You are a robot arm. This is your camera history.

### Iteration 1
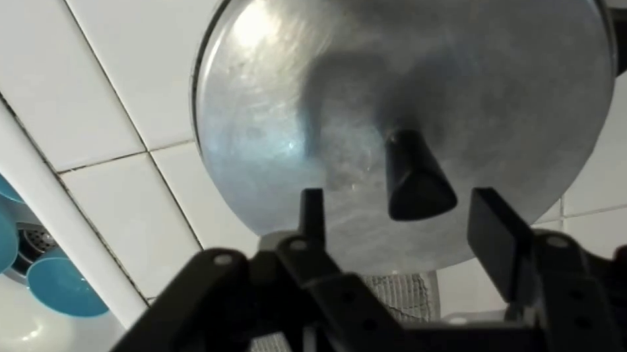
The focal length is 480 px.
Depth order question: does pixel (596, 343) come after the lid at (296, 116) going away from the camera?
no
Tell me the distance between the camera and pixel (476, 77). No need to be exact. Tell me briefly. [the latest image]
16 cm or so.

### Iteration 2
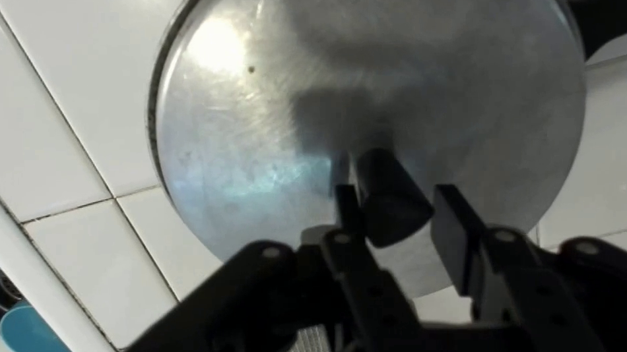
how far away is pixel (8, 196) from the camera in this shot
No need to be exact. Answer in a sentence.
I'd estimate 26 cm.

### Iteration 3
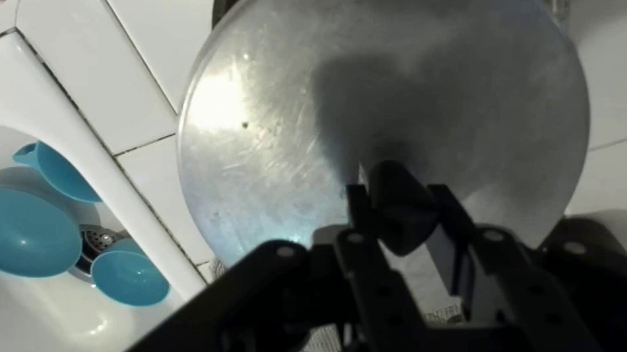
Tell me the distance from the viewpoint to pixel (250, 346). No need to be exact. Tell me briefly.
Maybe 10 cm.
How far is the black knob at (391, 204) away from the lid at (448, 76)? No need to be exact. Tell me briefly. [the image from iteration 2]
5 cm
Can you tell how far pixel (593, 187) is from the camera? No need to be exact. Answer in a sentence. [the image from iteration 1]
The camera is 28 cm from pixel (593, 187).
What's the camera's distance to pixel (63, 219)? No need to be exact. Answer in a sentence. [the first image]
The camera is 29 cm from pixel (63, 219).
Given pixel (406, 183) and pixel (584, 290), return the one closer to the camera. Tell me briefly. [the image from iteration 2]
pixel (584, 290)
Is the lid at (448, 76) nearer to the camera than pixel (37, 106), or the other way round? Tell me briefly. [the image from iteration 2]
Closer: the lid at (448, 76)
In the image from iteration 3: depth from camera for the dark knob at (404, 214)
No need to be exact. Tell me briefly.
Looks like 15 cm.
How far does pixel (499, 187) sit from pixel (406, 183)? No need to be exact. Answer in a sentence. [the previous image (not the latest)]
The distance is about 5 cm.
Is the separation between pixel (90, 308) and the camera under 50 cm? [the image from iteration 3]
no
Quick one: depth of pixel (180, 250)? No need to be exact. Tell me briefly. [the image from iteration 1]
About 31 cm.
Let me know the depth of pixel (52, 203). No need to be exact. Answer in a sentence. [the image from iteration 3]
It's about 55 cm away.
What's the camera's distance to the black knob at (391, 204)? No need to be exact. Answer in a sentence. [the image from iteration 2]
That's 14 cm.
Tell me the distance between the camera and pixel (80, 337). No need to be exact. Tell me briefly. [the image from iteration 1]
Maybe 64 cm.
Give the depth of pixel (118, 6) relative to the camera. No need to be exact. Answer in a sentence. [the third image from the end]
The depth is 22 cm.
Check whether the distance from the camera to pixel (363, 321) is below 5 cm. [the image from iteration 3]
no
